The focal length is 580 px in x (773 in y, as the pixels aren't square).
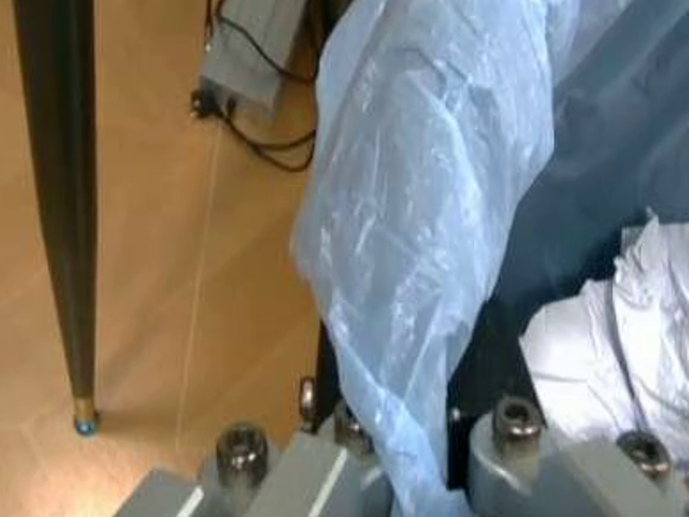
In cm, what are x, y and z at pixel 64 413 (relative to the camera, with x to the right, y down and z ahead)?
(-38.8, 16.2, 81.1)

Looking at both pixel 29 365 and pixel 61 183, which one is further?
pixel 29 365

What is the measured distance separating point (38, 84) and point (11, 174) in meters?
0.623

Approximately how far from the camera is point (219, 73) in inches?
39.69

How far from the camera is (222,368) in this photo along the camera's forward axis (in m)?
0.877

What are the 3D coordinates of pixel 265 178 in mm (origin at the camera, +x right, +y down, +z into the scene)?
(-133, -102, 1006)

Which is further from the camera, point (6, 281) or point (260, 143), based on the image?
point (260, 143)

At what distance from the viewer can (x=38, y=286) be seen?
864 millimetres

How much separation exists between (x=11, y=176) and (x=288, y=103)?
1.508 ft

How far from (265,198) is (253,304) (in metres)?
0.150

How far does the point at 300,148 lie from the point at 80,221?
0.588 metres

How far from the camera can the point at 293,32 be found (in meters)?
1.070

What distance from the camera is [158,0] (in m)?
1.088

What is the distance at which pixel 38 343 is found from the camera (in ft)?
2.742

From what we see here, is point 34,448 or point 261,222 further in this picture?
point 261,222

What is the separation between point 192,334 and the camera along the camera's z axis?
2.909 feet

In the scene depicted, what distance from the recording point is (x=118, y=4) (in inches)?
42.01

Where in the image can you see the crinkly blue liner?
(414, 359)
